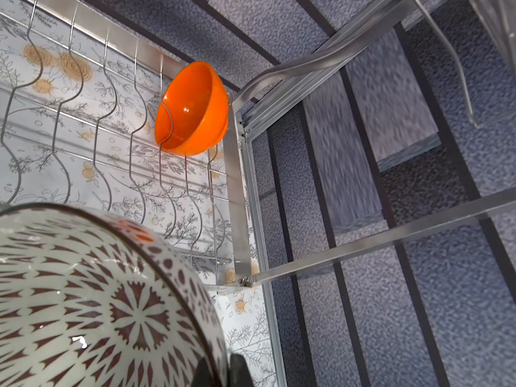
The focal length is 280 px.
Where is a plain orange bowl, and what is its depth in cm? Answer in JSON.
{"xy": [196, 97], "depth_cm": 37.7}
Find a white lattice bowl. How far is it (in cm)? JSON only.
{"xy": [82, 317], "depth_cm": 13.3}
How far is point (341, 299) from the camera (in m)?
0.433
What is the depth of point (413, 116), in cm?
39.3
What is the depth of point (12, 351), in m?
0.120
